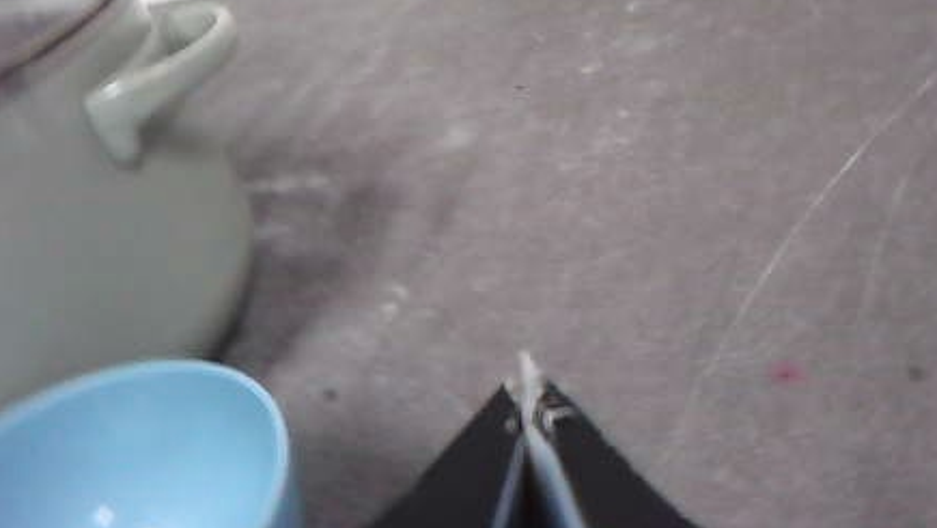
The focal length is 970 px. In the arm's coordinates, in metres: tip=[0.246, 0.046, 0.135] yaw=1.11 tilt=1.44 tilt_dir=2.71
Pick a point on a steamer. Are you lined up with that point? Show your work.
Steamer: pixel (16, 199)
Spot straight below the gripper: below the picture
Gap right in the picture ≈ -0.156 m
Gap up in the picture ≈ 0.149 m
Picture right, in the arm's axes = (cos(yaw), sin(yaw)) = (cos(1.11), sin(1.11)) = (0.445, 0.896)
Picture up, in the arm's axes = (-sin(yaw), cos(yaw)) = (-0.896, 0.445)
Move = gap right × picture right + gap up × picture up = -0.156 × (0.445, 0.896) + 0.149 × (-0.896, 0.445) = (-0.203, -0.073) m
New position = tip + move = (0.246, 0.046) + (-0.203, -0.073) = (0.043, -0.027) m
Length of the move = √((-0.203)² + (-0.073)²) = 0.216 m
Lined up (within 0.02 m)? 0.216 ≥ 0.02, so no
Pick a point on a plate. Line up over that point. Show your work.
Plate: pixel (61, 513)
Spot straight below the gripper: below the picture
Gap right in the picture ≈ -0.163 m
Gap up in the picture ≈ 0.109 m
Picture right, in the arm's axes = (cos(yaw), sin(yaw)) = (cos(1.11), sin(1.11)) = (0.445, 0.896)
Picture up, in the arm's axes = (-sin(yaw), cos(yaw)) = (-0.896, 0.445)
Move = gap right × picture right + gap up × picture up = -0.163 × (0.445, 0.896) + 0.109 × (-0.896, 0.445) = (-0.170, -0.098) m
New position = tip + move = (0.246, 0.046) + (-0.170, -0.098) = (0.076, -0.052) m
Length of the move = √((-0.170)² + (-0.098)²) = 0.196 m
Lined up already (within 0.02 m)? 0.196 ≥ 0.02, so no
